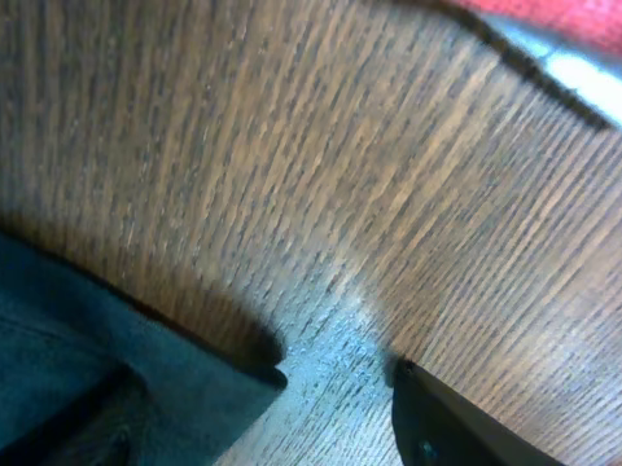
the spot at pixel 248,165 depth: 7 cm.
distance the spot at pixel 560,271 to the spot at pixel 233,390: 7 cm.
the spot at pixel 60,315 distance from viewpoint: 8 cm.
